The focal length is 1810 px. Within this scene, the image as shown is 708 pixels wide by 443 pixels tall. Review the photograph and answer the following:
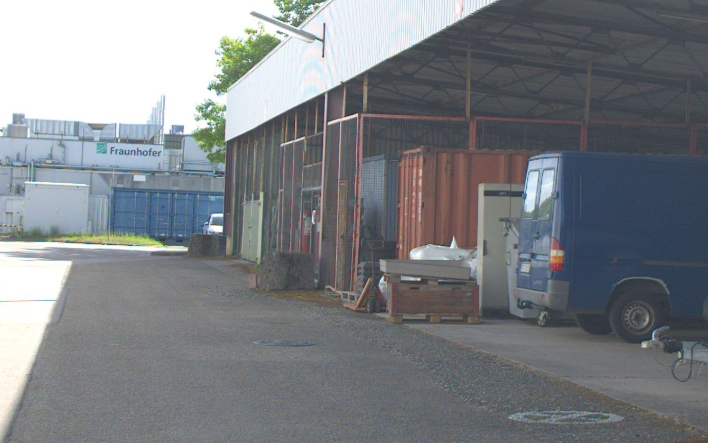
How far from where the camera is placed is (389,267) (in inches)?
1180

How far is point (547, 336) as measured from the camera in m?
22.7

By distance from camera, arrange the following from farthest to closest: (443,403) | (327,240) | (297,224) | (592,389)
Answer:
(297,224) > (327,240) > (592,389) > (443,403)

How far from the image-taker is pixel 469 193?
29.2m

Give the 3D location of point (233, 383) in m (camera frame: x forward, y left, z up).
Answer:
(16.02, 1.07, -1.43)

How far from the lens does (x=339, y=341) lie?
2116cm

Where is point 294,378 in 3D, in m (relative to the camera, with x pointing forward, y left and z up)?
(16.65, 0.55, -1.44)

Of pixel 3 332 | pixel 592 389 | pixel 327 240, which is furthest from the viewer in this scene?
pixel 327 240

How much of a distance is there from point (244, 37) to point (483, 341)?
5123 centimetres

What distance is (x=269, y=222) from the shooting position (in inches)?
2096

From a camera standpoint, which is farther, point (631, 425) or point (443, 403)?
point (443, 403)

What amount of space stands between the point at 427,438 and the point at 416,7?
15182 millimetres

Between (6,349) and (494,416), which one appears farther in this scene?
(6,349)

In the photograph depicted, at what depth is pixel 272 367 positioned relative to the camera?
17.8 metres

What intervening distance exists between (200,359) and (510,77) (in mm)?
29007

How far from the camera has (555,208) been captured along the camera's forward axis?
22.6m

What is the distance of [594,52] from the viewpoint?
38.5 meters

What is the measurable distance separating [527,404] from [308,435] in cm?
282

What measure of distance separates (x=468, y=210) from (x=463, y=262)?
3405 mm

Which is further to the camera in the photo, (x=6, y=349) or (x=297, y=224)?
(x=297, y=224)

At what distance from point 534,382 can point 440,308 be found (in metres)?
8.48

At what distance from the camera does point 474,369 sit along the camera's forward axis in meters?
17.9

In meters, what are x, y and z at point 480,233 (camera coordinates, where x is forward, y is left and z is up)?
(29.16, -2.03, -0.19)
